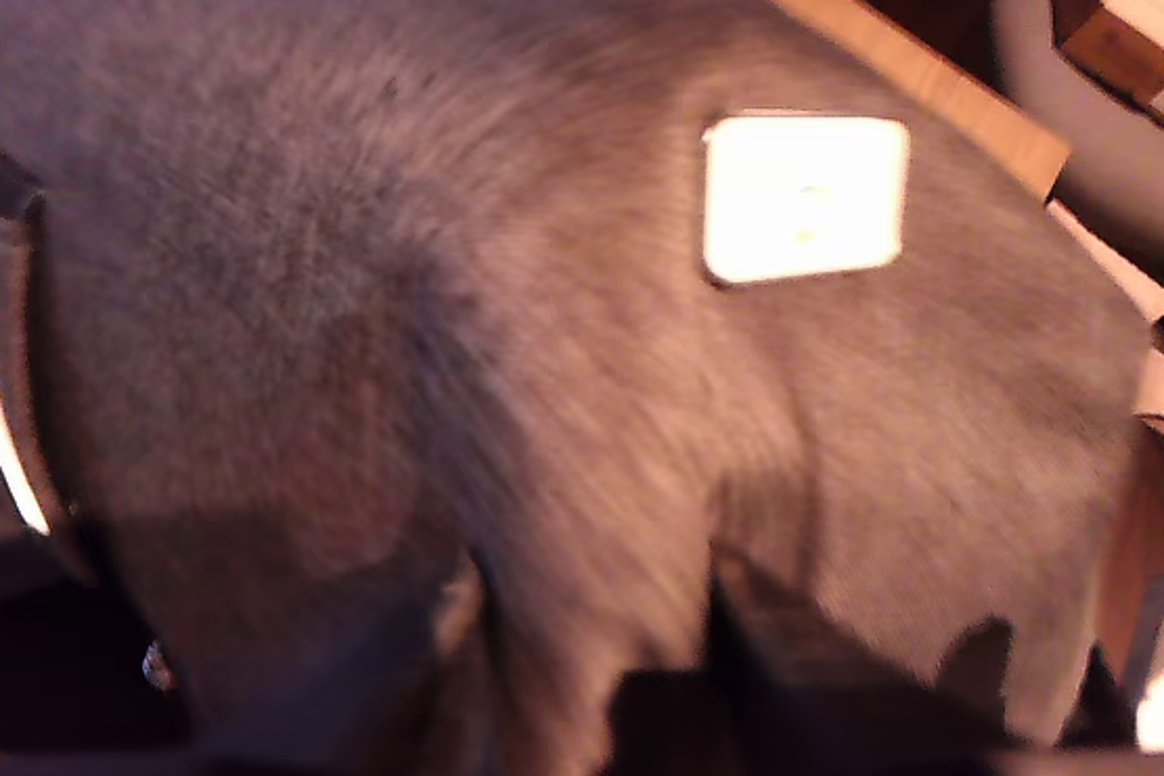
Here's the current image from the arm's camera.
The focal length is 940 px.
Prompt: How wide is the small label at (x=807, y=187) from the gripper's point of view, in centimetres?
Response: The real-world width of the small label at (x=807, y=187) is close to 2.2 cm.

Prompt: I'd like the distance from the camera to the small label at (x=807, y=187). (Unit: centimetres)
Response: The small label at (x=807, y=187) has a depth from the camera of 13.2 cm.

